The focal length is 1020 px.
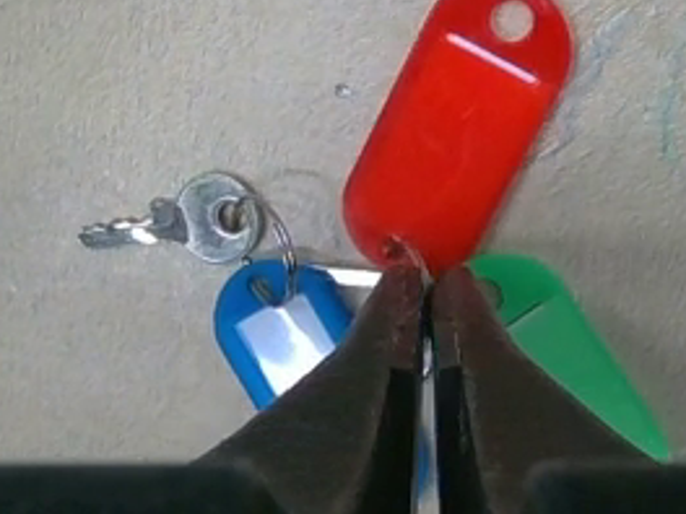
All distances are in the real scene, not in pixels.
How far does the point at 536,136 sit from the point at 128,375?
0.275 ft

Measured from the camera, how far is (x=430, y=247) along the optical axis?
155mm

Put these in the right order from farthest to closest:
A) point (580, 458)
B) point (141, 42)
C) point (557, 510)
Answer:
point (141, 42) > point (580, 458) > point (557, 510)

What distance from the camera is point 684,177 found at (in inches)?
5.70

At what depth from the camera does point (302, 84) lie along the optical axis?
15.6cm

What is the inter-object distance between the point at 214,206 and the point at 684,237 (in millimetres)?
74

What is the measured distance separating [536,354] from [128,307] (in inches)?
2.75

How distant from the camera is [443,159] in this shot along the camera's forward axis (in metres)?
0.149

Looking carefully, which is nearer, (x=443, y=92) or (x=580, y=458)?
(x=580, y=458)

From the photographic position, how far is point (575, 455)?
81mm

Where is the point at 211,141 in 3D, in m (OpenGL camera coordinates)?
(-0.021, 0.019, -0.164)

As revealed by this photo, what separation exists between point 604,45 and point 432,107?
26mm

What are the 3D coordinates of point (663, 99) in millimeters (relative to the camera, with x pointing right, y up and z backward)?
(46, 23, -142)

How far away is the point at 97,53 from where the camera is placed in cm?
16.4

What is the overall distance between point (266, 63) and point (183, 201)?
2.7 cm

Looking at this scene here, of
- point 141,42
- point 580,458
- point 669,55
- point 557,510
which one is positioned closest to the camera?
point 557,510

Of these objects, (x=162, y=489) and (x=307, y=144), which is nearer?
(x=162, y=489)

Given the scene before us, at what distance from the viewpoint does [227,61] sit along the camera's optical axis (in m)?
0.159

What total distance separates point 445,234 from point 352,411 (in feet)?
0.212

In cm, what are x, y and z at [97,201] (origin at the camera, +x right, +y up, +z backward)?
(-4.0, 1.0, -17.3)

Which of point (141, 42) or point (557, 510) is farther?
point (141, 42)

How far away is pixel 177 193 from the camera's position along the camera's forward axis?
0.168m

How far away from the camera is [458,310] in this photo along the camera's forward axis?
0.400 ft
